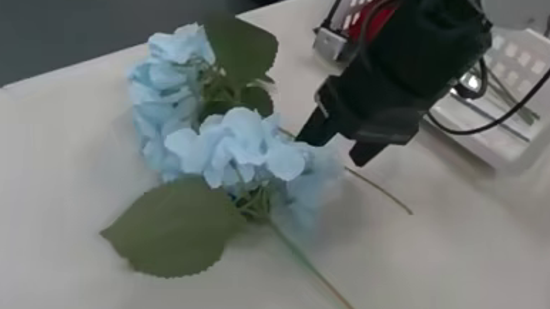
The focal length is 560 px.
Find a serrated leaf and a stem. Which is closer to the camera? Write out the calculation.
Serrated leaf: pixel (180, 228), depth ≈ 44.6 cm
Stem: pixel (301, 257), depth ≈ 50.0 cm
Depths: 44.6 < 50.0
Closer: serrated leaf
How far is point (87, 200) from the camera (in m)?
0.47
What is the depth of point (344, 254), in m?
0.52
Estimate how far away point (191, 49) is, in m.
0.56
